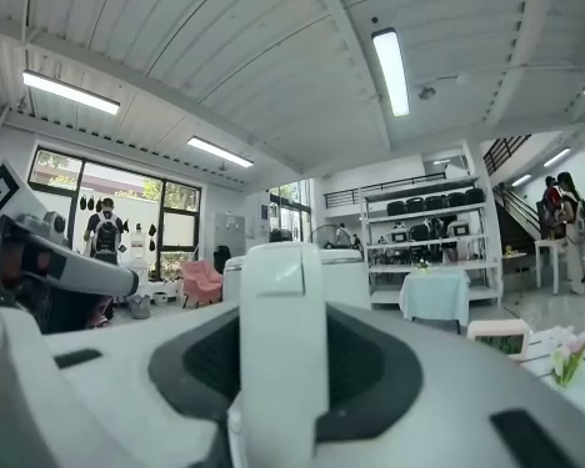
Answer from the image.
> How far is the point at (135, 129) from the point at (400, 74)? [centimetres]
Straight line: 361.2 centimetres.
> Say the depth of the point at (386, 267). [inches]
I'd estimate 113.7 inches.
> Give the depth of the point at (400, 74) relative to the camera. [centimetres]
About 119.7 centimetres from the camera.
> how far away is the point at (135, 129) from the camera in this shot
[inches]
Looks like 85.5 inches.
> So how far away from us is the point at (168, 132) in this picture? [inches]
It's 95.5 inches away.
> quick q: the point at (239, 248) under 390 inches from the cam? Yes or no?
Yes
